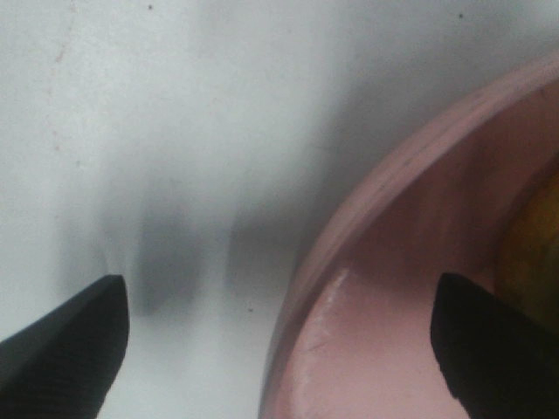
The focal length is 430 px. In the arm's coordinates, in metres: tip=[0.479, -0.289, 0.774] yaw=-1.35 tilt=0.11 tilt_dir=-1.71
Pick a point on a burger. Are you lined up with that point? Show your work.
Burger: pixel (541, 236)
Spot straight below the gripper: (276, 287)
Gap right in the image: about 0.066 m
Gap up in the image: about 0.022 m
Image right, in the arm's axes = (cos(yaw), sin(yaw)) = (cos(-1.35), sin(-1.35)) = (0.219, -0.976)
Image up, in the arm's axes = (-sin(yaw), cos(yaw)) = (0.976, 0.219)
Move = gap right * image right + gap up * image up = 0.066 * (0.219, -0.976) + 0.022 * (0.976, 0.219) = (0.036, -0.060) m
Target = tip + move = (0.479, -0.289) + (0.036, -0.060) = (0.515, -0.349) m
Distance to move = sqrt(0.036^2 + (-0.060)^2) = 0.070 m
Lined up (within 0.02 m)? 0.070 >= 0.02, so no
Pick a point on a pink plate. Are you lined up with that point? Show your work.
Pink plate: pixel (384, 298)
Spot straight below the gripper: (276, 287)
Gap right in the image: about 0.031 m
Gap up in the image: about -0.002 m
Image right, in the arm's axes = (cos(yaw), sin(yaw)) = (cos(-1.35), sin(-1.35)) = (0.219, -0.976)
Image up, in the arm's axes = (-sin(yaw), cos(yaw)) = (0.976, 0.219)
Move = gap right * image right + gap up * image up = 0.031 * (0.219, -0.976) + (-0.002) * (0.976, 0.219) = (0.005, -0.031) m
Target = tip + move = (0.479, -0.289) + (0.005, -0.031) = (0.484, -0.320) m
Distance to move = sqrt(0.005^2 + (-0.031)^2) = 0.031 m
Lined up (within 0.02 m)? 0.031 >= 0.02, so no
